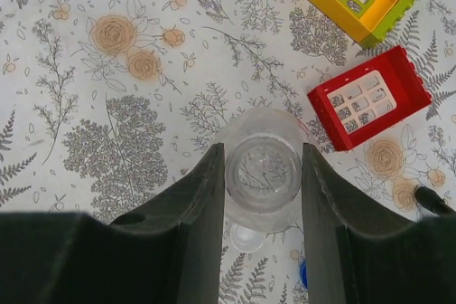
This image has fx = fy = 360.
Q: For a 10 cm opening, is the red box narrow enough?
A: Yes.
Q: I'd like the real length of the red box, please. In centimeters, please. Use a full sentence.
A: A ruler laid along the red box would read about 10.2 cm.
